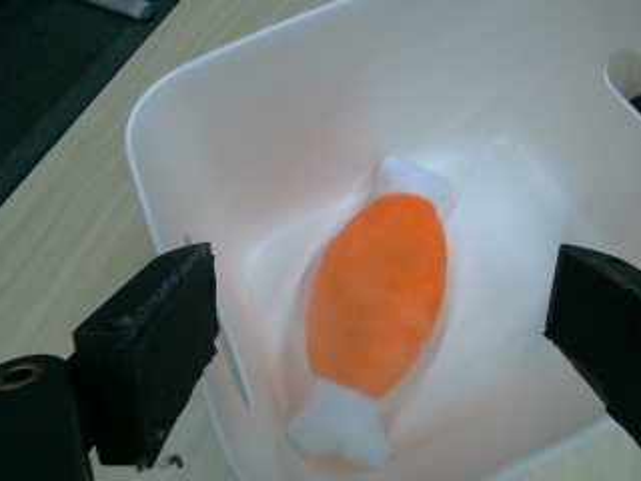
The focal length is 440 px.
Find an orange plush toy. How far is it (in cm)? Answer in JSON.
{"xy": [361, 355], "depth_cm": 24.2}
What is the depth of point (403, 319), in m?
0.25
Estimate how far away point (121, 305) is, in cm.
7.0
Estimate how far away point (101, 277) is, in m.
0.30
